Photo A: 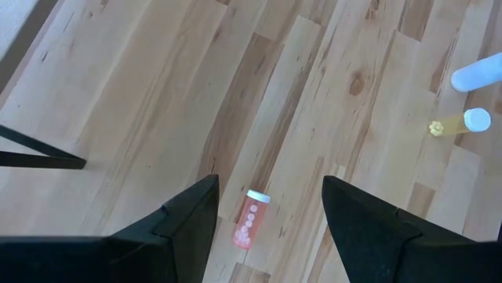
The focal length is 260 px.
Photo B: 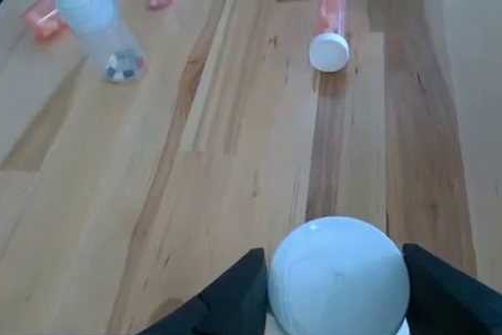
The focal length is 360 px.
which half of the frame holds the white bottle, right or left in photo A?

Right.

